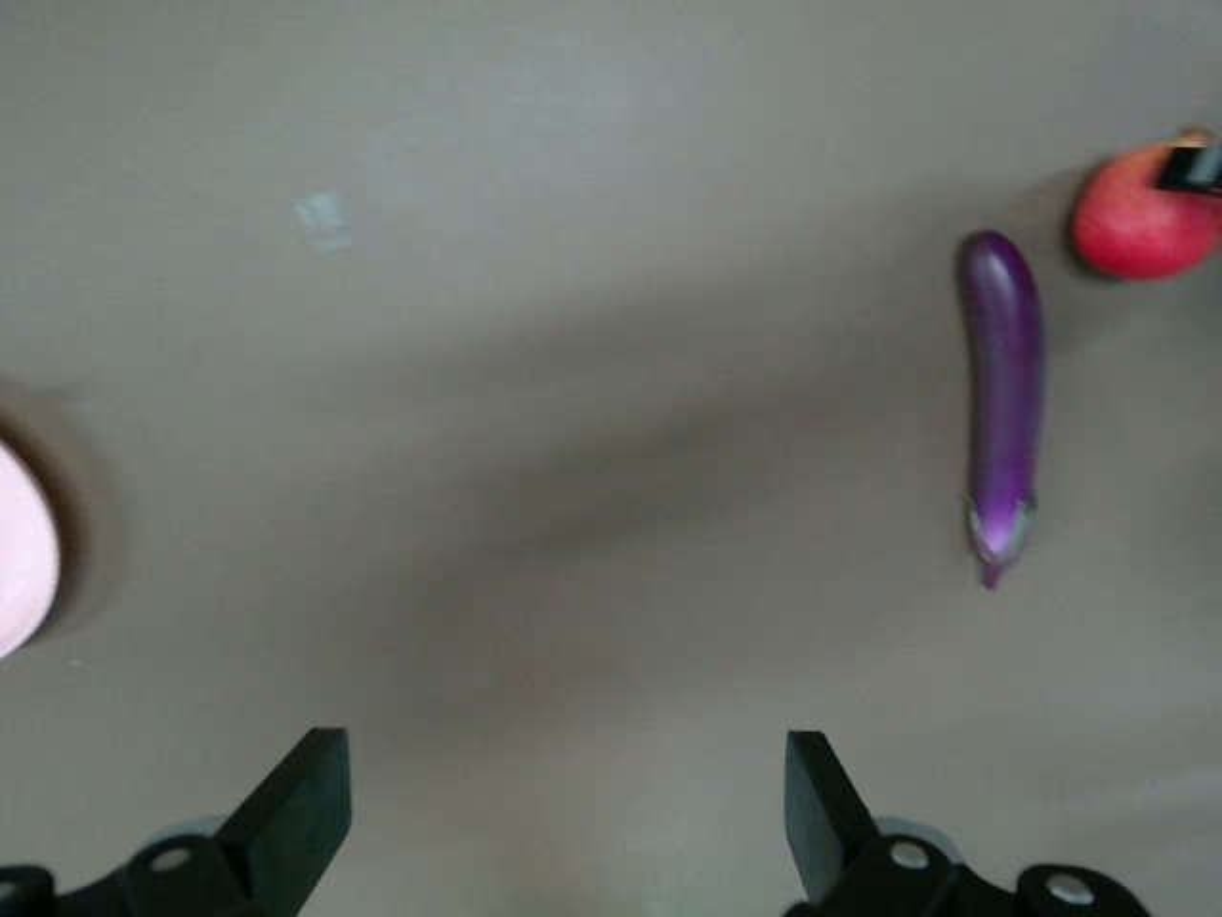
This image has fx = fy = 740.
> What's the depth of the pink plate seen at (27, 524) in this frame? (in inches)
I'd estimate 18.2 in.
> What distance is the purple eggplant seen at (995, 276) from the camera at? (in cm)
Close to 44.4 cm.
